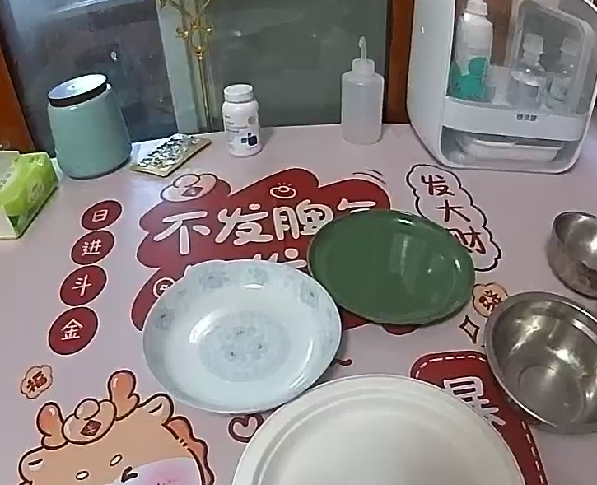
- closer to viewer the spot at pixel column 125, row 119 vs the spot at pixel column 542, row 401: spot at pixel column 542, row 401
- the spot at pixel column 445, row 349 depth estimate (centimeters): 46.3
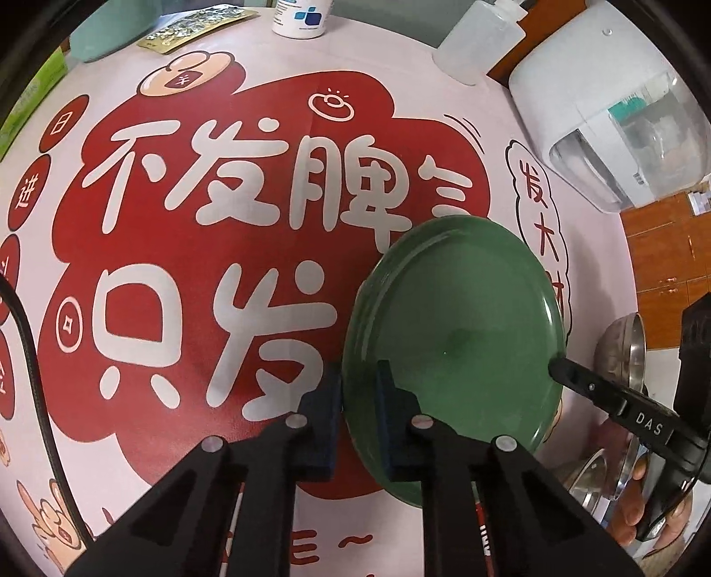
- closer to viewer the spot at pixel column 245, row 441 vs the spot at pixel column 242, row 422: spot at pixel column 245, row 441
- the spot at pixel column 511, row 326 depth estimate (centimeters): 16.2
